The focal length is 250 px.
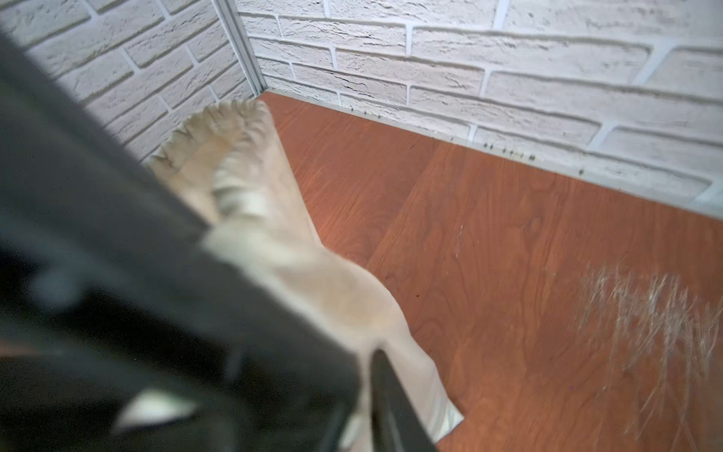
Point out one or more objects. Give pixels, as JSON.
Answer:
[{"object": "bag", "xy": [332, 298]}]

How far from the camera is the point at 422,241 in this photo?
1.233ft

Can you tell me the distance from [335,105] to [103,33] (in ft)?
1.503

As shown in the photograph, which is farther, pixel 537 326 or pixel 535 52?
pixel 535 52

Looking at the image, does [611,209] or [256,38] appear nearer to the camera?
[611,209]

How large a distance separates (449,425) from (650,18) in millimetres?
457

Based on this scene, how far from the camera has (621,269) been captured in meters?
0.310

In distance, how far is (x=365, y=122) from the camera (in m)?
0.552

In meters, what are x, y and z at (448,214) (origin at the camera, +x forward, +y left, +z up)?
(0.394, -0.155, 0.010)

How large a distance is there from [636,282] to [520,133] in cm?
25.0

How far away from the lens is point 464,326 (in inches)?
11.99

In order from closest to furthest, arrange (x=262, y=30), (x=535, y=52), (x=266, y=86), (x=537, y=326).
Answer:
(x=537, y=326)
(x=535, y=52)
(x=262, y=30)
(x=266, y=86)

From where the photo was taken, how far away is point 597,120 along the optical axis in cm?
36.0

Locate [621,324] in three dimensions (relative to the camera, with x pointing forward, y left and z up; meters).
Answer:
(0.280, -0.302, -0.106)

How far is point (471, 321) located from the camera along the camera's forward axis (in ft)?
1.006

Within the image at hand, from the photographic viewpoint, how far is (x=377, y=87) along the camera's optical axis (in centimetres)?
53.3

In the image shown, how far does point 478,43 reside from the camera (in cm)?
37.9

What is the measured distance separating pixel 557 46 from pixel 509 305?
321 millimetres
